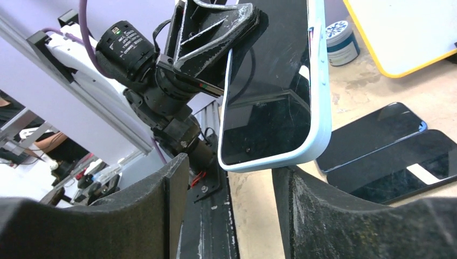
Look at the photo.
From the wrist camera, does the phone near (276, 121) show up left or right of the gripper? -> right
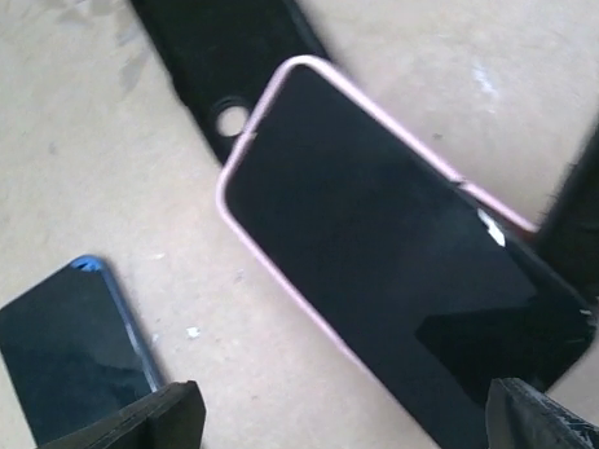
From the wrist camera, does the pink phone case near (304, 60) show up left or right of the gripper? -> left
